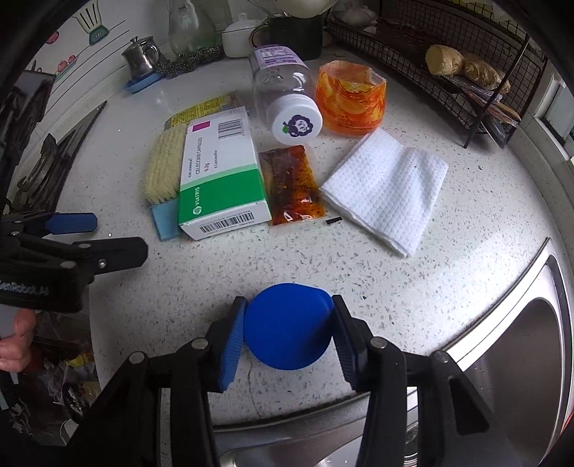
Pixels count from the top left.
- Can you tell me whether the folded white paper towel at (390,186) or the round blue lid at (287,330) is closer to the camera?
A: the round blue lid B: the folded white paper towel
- A
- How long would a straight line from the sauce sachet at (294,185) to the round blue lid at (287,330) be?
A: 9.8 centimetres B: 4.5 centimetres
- A
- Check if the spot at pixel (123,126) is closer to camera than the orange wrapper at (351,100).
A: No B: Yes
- A
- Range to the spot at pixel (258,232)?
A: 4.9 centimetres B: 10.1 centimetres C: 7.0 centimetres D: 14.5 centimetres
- D
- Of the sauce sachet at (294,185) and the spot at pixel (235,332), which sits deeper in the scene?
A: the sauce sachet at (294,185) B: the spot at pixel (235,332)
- A
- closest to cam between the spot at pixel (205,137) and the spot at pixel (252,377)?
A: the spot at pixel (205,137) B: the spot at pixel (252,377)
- B
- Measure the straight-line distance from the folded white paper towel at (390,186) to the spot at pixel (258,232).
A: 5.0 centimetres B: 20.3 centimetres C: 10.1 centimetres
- C
